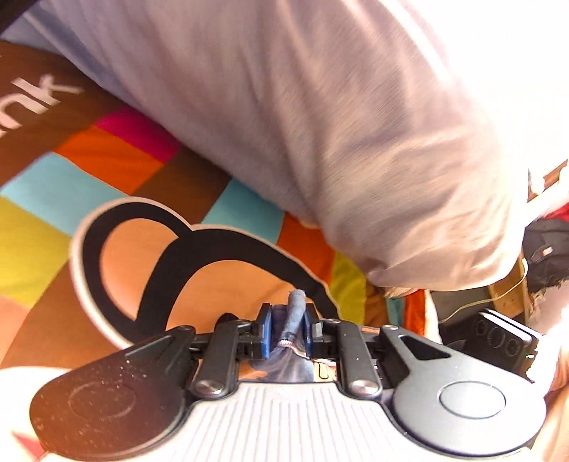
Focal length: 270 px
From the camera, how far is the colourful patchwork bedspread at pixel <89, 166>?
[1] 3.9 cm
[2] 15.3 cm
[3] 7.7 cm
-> [2]
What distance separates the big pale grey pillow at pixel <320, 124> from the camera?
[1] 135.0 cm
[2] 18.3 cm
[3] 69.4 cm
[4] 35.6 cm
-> [2]
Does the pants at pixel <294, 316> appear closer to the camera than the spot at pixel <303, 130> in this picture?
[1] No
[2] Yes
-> [2]
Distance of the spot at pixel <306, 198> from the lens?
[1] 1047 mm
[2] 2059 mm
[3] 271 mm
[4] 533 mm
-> [3]
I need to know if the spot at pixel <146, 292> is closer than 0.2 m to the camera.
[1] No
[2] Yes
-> [2]
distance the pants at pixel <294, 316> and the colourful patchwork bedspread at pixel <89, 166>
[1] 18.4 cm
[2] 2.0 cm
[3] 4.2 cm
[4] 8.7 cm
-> [1]
